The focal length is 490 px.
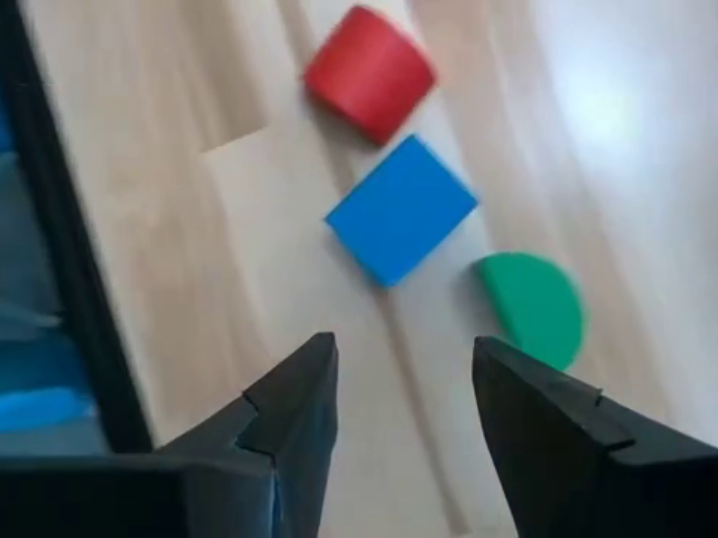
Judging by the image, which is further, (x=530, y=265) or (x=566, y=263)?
(x=566, y=263)

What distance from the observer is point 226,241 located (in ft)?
0.581

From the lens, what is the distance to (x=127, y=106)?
184mm

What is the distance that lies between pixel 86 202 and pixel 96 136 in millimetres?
26

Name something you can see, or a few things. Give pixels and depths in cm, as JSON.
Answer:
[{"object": "green half-round block", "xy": [531, 307], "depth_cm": 13.2}, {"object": "blue cube", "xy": [403, 208], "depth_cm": 14.7}, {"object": "red rounded block", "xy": [370, 70], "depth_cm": 14.9}]

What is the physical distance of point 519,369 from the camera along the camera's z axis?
84 millimetres

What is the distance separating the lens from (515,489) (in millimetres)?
83

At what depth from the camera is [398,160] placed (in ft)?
0.481

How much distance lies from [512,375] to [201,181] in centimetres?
13.7

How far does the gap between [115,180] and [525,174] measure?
0.490 feet

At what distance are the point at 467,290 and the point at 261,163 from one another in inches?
3.36

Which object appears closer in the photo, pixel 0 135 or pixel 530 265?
pixel 530 265

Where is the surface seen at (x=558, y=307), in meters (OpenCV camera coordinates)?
(0.055, 0.010, 0.132)

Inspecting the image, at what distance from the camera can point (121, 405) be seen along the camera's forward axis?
0.605 feet

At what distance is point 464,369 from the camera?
16.3 centimetres

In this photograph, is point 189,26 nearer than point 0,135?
Yes

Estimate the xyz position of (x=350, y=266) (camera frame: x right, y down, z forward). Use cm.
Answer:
(-0.3, -0.1, 17.0)

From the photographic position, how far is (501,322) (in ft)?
0.488
